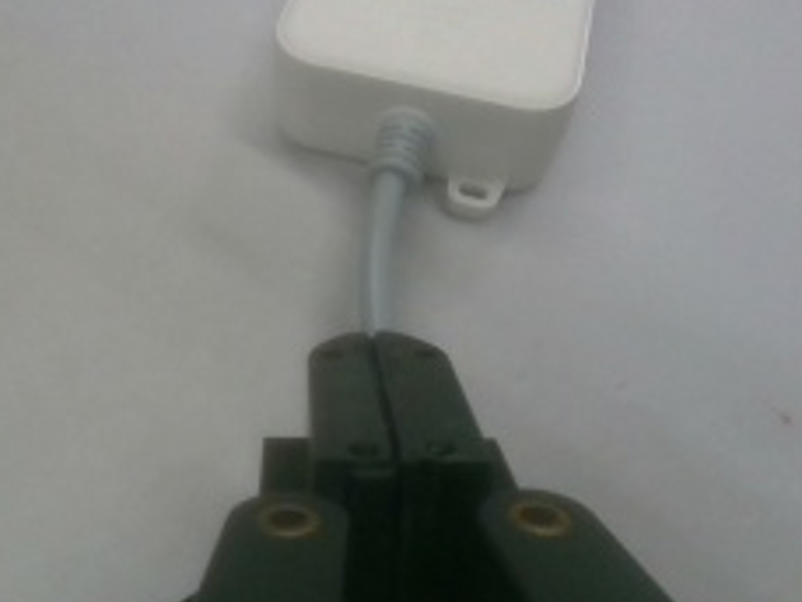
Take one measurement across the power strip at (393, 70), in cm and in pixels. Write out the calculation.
True size ~ 6.7 cm
Endpoints: (278, 70), (583, 70)
Apparent size = 583 - 278 = 305 px
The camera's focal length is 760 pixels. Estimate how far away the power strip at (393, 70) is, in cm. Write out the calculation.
Depth = focal length * true size / apparent size = 760 * 6.7 / 305 = 16.7 cm
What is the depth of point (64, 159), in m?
0.19
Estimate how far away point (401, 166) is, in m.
0.16
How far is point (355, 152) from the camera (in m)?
0.18
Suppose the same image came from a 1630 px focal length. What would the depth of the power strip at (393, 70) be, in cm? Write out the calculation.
Depth = focal length * true size / apparent size = 1630 * 6.7 / 305 = 35.8 cm
